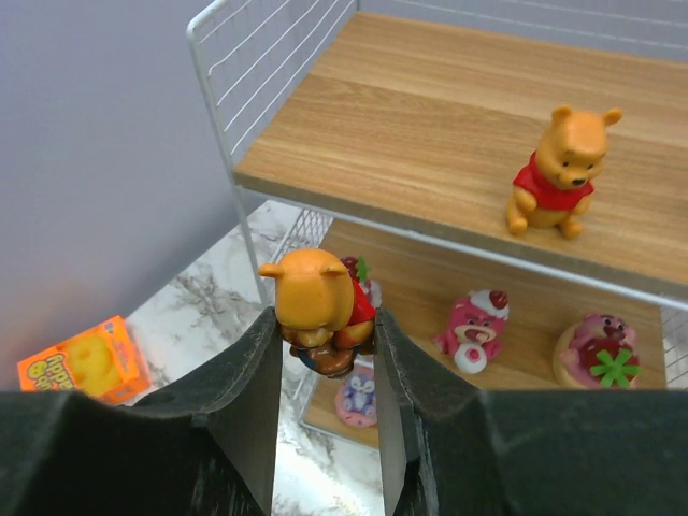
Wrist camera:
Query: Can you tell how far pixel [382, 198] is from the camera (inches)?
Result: 7.5 inches.
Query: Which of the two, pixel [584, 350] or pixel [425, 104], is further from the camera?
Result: Pixel [584, 350].
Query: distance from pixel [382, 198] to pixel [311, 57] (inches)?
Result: 5.2 inches.
